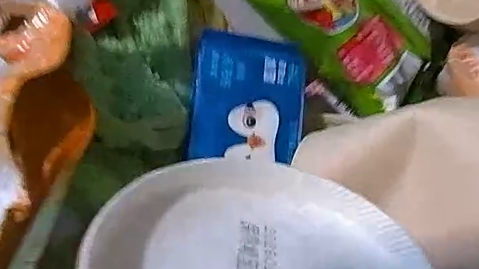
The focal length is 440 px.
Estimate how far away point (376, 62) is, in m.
0.164
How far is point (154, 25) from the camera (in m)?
0.176
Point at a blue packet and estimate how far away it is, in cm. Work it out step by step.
Pixel: (250, 80)
Edges: (193, 94), (303, 104)
Span in the image = √((303 - 193)² + (104 - 94)²) = 110 px
Physical span ≈ 4.1 cm
Distance from the camera = focal length × physical span / span in the image = 440 × 4.1 / 110 = 16.4 cm
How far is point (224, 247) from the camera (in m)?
0.092
